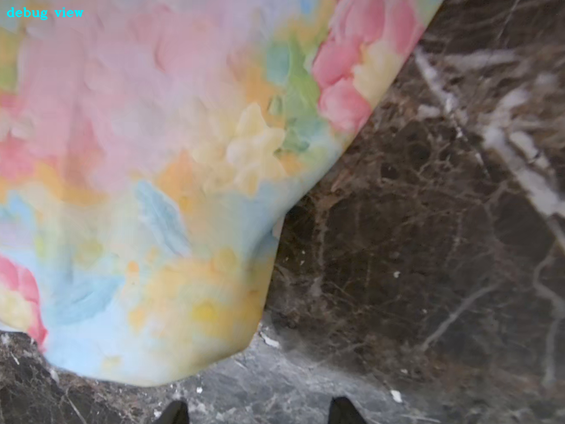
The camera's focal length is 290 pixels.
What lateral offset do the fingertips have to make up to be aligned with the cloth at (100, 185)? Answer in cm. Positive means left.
4.5
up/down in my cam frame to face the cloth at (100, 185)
up
